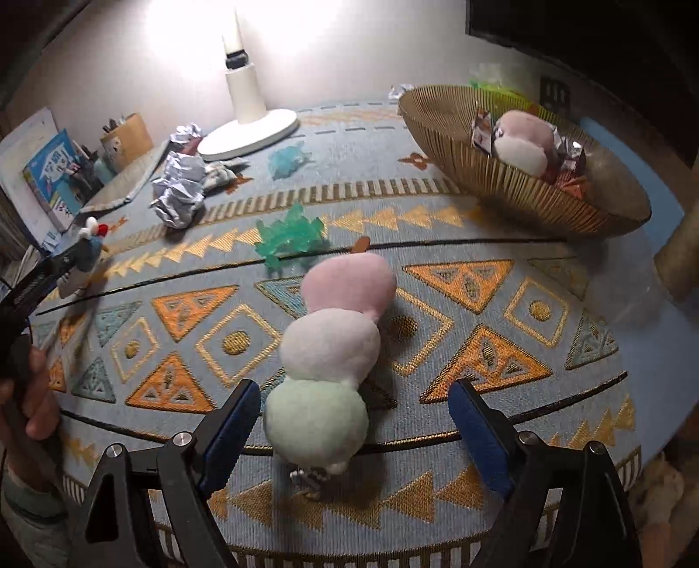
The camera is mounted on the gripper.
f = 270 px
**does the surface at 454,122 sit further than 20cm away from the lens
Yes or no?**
yes

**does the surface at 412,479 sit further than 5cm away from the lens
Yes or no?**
yes

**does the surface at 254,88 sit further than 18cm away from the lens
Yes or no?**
yes

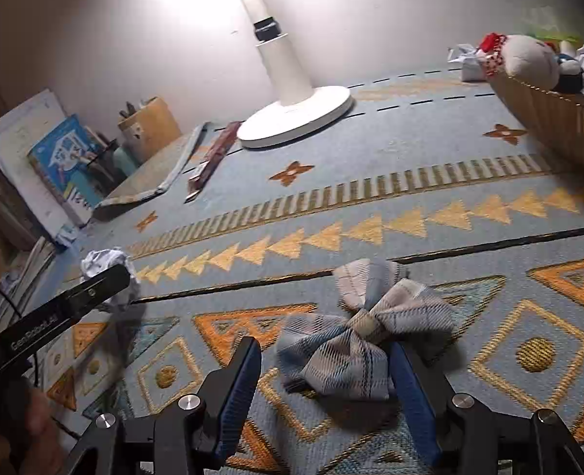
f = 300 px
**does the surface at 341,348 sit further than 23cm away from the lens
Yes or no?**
no

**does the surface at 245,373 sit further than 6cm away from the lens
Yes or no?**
yes

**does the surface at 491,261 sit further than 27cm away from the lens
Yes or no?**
no

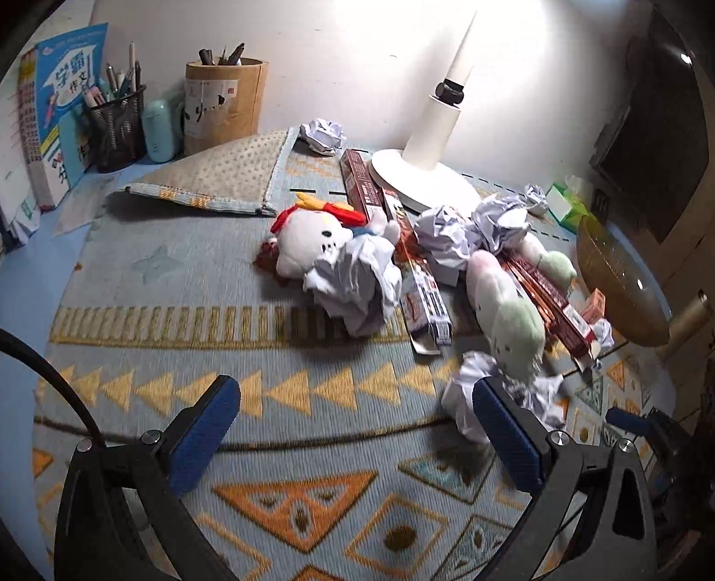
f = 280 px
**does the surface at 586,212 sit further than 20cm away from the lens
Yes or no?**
yes

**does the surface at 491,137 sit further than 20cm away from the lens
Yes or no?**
yes

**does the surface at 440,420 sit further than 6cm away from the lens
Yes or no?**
yes

